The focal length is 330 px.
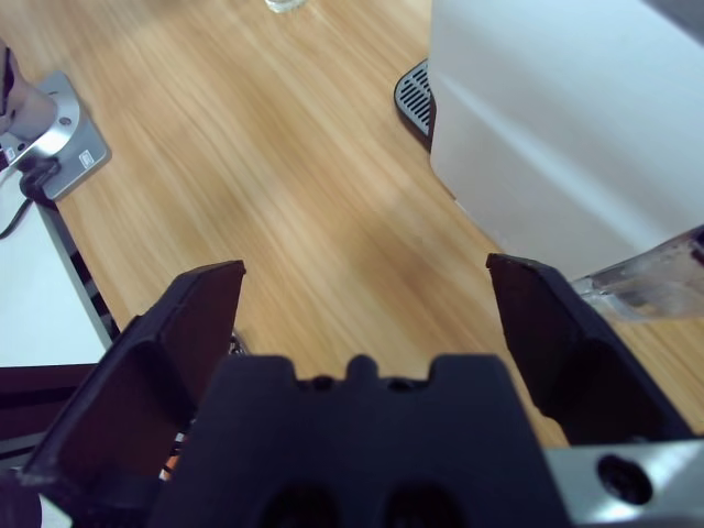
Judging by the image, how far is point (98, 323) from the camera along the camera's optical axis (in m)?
0.38

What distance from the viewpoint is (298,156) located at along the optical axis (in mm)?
386

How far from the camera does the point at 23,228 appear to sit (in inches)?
16.62

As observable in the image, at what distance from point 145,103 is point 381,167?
334 millimetres

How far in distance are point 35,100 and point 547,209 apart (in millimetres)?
576

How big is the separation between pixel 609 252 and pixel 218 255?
36.2 centimetres

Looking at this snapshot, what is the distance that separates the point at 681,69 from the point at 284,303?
0.33m

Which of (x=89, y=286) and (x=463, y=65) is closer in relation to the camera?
(x=463, y=65)

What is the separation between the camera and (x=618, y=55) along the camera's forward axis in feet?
0.46

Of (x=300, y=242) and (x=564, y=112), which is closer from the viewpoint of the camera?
(x=564, y=112)

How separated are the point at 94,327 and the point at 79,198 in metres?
0.17

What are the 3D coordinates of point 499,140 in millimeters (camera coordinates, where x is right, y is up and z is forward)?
(95, 96, 224)

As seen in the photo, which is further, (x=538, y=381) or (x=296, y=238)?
(x=296, y=238)

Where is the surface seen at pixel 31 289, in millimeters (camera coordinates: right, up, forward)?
(-418, -13, 403)

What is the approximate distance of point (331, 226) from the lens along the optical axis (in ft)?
1.19

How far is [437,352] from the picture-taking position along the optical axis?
32.3cm

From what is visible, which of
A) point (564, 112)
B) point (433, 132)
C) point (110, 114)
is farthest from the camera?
point (110, 114)

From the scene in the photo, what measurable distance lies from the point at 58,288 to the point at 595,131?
554 mm

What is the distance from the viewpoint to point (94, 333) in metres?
0.38

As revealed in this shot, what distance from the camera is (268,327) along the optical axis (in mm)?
350

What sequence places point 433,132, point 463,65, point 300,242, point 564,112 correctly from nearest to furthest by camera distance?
1. point 564,112
2. point 463,65
3. point 433,132
4. point 300,242

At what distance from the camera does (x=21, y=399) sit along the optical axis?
0.17 m

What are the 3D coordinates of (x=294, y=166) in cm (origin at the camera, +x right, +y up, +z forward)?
(-7.9, 13.3, 38.4)
